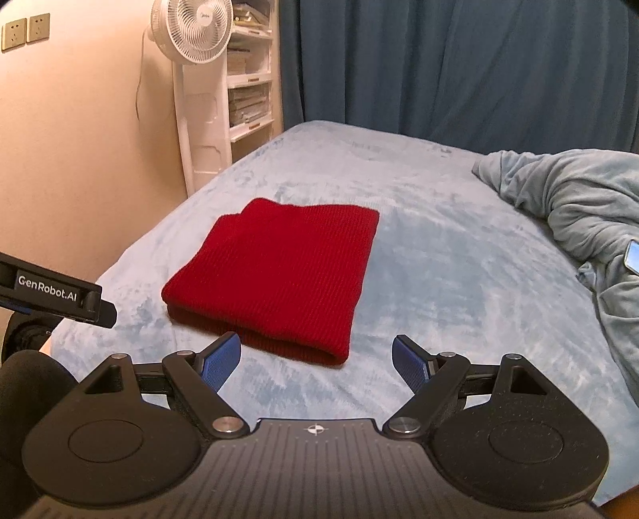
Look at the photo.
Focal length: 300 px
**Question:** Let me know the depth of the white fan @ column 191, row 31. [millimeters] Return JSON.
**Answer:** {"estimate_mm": 621}

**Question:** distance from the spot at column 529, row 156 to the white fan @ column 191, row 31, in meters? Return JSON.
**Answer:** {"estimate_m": 1.195}

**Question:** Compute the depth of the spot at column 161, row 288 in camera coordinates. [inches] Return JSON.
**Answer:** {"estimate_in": 17.2}

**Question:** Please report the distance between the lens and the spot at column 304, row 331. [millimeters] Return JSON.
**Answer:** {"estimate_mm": 344}

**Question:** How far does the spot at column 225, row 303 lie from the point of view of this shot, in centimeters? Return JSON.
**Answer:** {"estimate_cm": 35.7}

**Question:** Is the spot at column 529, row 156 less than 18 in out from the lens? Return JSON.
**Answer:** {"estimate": false}

